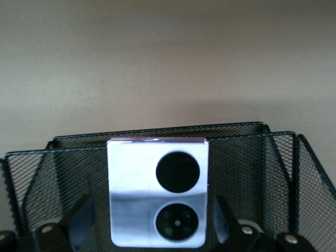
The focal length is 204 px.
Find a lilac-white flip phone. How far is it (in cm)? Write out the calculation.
Pixel: (157, 191)
Edges: (109, 192), (207, 192)
Size in the image = 207 - 109 = 98 px
Real size: about 7.1 cm
Depth = focal length * real size / size in the image = 204 * 7.1 / 98 = 14.8 cm
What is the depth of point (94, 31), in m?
0.22
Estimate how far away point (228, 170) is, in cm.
23.9
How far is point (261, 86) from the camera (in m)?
0.23
